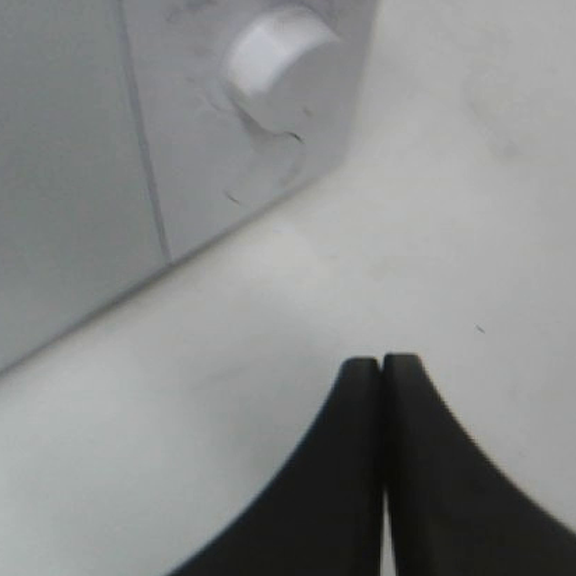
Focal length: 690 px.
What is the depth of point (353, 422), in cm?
9.4
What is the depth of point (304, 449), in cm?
8.8
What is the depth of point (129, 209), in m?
0.228
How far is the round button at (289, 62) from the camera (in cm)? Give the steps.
Real size ~ 3.5 cm
Opposite edges: (242, 110), (326, 26)
Size in the image = sqrt((326 - 242)**2 + (110 - 26)**2) = 119 px
Distance from the camera = focal length * real size / size in the image = 690 * 3.5 / 119 = 20.3 cm
